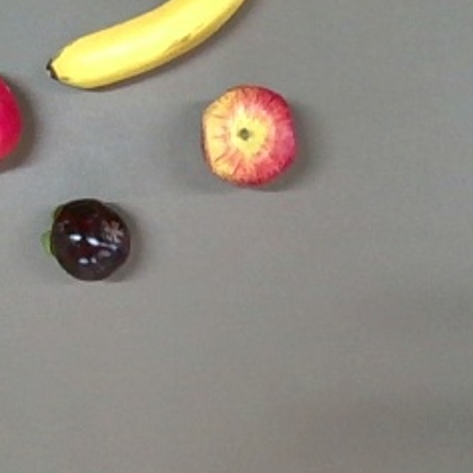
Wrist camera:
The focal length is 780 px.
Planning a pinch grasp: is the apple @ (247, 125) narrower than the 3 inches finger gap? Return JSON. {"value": true}
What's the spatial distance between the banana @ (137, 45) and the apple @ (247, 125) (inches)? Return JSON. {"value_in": 4}
